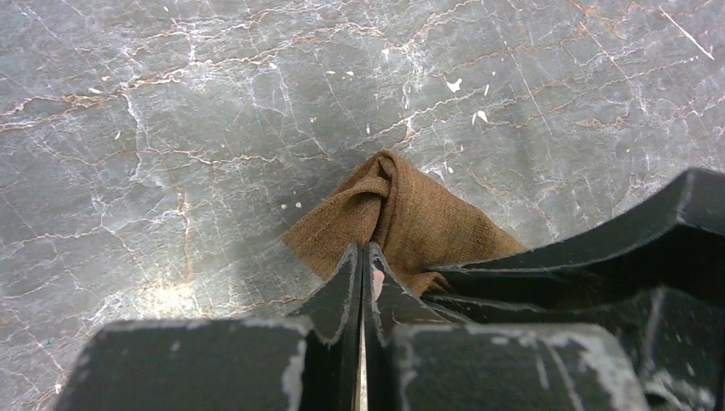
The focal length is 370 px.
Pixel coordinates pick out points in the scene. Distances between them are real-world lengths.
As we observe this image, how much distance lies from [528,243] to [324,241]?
0.14m

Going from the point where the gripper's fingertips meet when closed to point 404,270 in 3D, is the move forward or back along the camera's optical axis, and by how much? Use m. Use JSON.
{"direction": "forward", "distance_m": 0.029}

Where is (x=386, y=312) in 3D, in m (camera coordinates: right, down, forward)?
(0.004, 0.023, 0.081)

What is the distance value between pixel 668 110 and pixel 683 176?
0.24 meters

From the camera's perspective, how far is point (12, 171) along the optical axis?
0.15 metres

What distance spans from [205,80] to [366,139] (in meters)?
0.08

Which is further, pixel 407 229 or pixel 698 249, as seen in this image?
pixel 407 229

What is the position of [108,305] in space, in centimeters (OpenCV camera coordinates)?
(-11.0, 4.2, 15.5)

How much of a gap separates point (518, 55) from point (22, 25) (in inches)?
10.20

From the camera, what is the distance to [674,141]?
0.28m

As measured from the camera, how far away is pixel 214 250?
0.558ft

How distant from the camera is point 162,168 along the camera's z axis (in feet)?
0.55

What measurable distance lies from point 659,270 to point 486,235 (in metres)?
0.10

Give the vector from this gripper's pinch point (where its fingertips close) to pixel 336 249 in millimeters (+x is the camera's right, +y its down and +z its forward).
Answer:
(-12, 0, 13)

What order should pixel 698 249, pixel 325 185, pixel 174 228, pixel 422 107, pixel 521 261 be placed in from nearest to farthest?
pixel 698 249 → pixel 521 261 → pixel 174 228 → pixel 325 185 → pixel 422 107

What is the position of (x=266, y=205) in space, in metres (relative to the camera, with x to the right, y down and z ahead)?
(-0.050, -0.001, 0.180)

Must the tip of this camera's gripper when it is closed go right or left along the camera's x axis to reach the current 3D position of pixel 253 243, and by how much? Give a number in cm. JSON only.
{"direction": "left", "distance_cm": 5.3}

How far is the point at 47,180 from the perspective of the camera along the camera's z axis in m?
0.15

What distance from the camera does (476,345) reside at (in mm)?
32

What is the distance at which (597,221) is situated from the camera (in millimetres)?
245

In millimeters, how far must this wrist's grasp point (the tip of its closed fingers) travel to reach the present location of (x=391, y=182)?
41

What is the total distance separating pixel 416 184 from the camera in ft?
0.58

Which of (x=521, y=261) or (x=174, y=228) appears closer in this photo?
(x=521, y=261)

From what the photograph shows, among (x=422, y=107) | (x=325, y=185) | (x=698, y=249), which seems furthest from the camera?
(x=422, y=107)

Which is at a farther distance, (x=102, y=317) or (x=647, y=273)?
(x=102, y=317)

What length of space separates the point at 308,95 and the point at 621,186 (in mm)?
222

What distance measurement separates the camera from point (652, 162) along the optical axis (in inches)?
10.60
